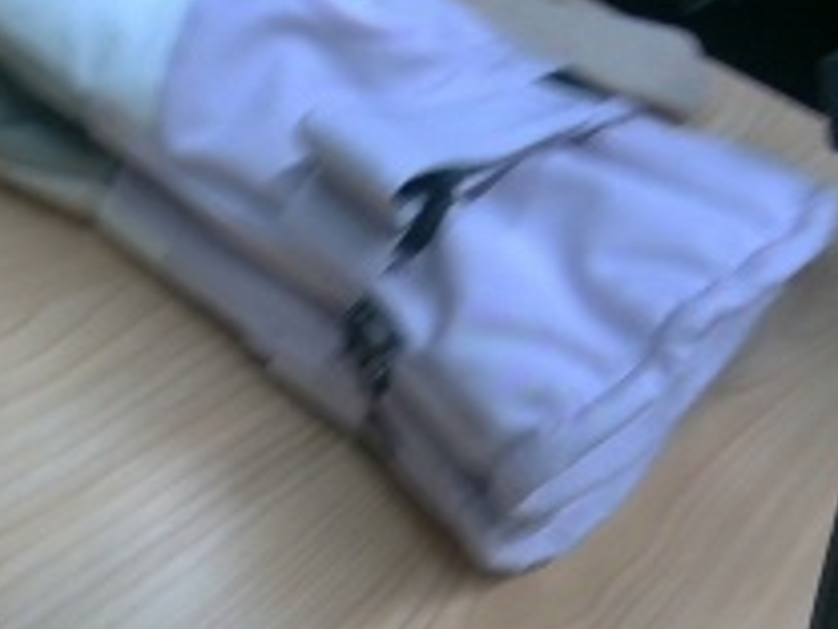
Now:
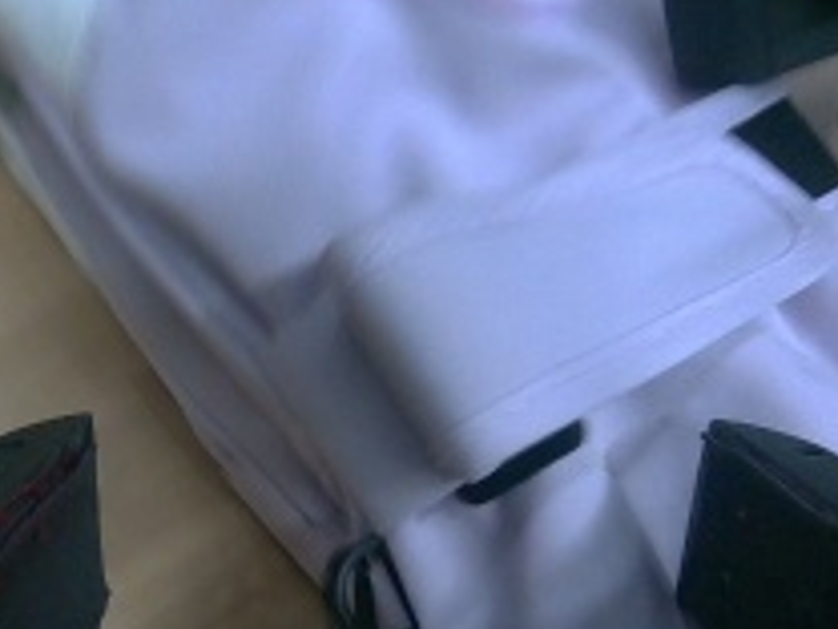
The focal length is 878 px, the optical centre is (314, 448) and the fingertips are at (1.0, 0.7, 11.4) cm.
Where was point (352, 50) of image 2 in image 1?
[297, 71]
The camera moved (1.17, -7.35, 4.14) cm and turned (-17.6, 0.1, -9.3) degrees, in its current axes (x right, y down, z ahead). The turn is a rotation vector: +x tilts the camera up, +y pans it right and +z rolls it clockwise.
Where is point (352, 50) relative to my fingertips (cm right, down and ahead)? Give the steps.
Match in image 1: (297, 71)
Lens distortion: small
With the camera's turn undone = (297, 71) rotated by (17.6, -0.1, 9.3) degrees = (391, -307)
Shift in y = -307 - 50 = -357 px
Pixels from centre = -307 - 448 = -755 px
Depth = (focal length * move down - pixels from centre * move ahead) / shift = (878 * (-7.35) - (-755) * 4.14) / (-357) = (-6453.3 - (-3125.7)) / (-357) = -3327.6 / (-357) = 9.3 cm
Right of the camera = (x - centre x) * depth / focal length = (352 - 314) * 9.3 / 878 = 0.4 cm
Down from the camera = (y - centre y) * depth / focal length = (50 - 448) * 9.3 / 878 = -4.2 cm
From the fingertips = (right, down, depth) - fingertips = (0.4, -4.2, 9.3) - (1.0, 0.7, 11.4) = (-0.6, -4.9, -2.1) cm
If I closed now, would that point be between the fingertips? no
